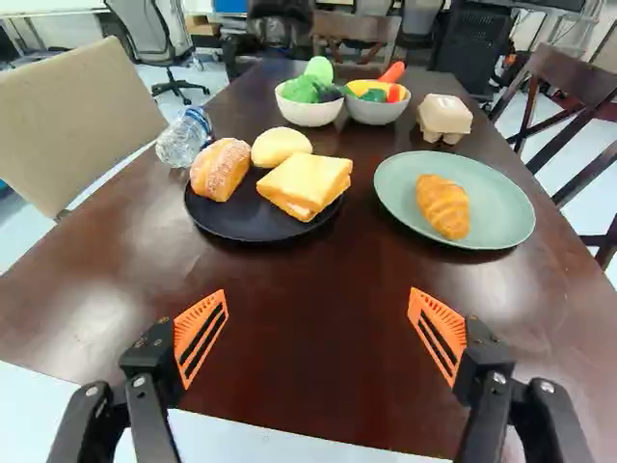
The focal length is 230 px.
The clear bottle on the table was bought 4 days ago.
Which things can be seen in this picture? There are two plates with bread-like items, two bowls of vegetable-like items, a clear bottle, a small carton, a table, chairs and two orange-tipped grippers.
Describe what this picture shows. Two orange-tipped grippers reach over a dark wooden table set with dishes of bread-like and vegetable-like items, with chairs around it in a bright room.
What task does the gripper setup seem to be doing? It seems to be sorting or moving toy-like food items between dishes on a table.
Does the egg carton located at [445, 119] or the spot at [466, 48] sit farther from the camera? spot at [466, 48]
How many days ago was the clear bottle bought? 4 days ago
